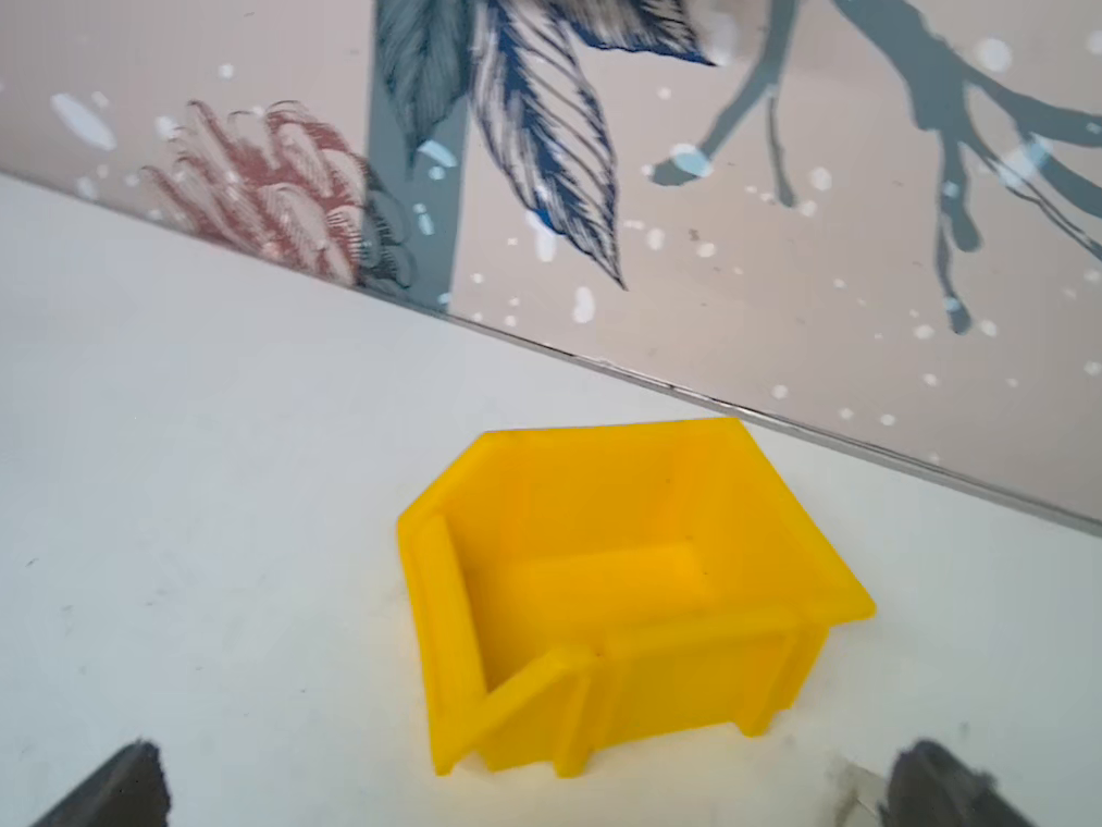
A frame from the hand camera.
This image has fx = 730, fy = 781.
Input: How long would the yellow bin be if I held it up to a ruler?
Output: about 0.185 m
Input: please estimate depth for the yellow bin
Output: about 0.393 m
